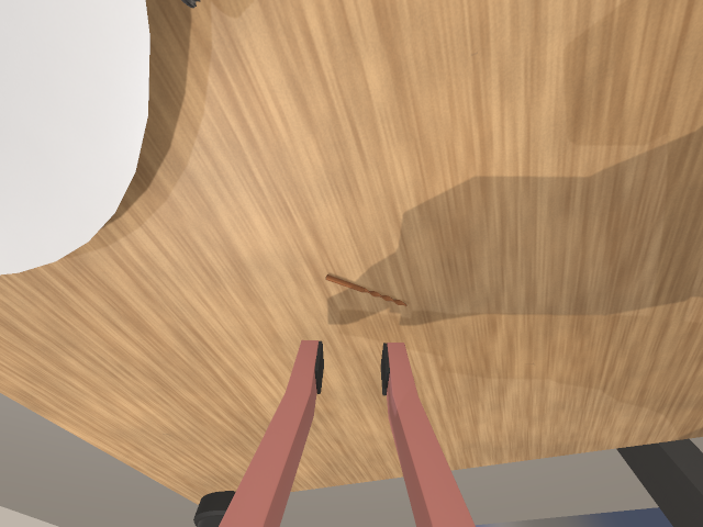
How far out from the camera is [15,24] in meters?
0.087

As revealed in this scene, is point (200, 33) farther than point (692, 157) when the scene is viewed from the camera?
No

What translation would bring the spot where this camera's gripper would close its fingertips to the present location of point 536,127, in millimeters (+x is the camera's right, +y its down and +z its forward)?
(73, -102, -35)

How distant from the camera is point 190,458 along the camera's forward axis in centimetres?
26.7

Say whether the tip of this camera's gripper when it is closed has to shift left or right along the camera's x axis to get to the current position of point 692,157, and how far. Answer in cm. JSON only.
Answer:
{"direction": "right", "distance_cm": 14.3}

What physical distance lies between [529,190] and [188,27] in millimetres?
147

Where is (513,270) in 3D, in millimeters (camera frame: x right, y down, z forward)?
(87, 4, 146)

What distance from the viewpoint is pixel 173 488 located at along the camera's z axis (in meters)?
0.307

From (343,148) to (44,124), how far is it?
0.360 feet

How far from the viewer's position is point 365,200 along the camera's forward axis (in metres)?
0.125

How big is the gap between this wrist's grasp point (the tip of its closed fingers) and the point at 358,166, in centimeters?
9.4

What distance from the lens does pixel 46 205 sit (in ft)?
0.373

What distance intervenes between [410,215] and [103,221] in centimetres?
13.2

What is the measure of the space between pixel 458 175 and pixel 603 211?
7.3 cm

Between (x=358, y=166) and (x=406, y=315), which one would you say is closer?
(x=358, y=166)

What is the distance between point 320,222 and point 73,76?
0.319ft

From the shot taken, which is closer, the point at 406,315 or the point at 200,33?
the point at 200,33

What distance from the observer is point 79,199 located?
0.363ft

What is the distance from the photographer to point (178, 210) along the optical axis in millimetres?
128

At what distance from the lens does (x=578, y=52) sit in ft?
0.315

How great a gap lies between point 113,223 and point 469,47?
0.170 meters

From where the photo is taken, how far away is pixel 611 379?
196mm

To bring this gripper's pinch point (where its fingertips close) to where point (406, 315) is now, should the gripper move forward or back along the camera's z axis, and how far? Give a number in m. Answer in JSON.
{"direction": "forward", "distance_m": 0.020}

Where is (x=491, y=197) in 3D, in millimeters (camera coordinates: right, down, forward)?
(64, -30, 124)

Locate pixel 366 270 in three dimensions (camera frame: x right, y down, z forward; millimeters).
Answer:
(8, 4, 146)
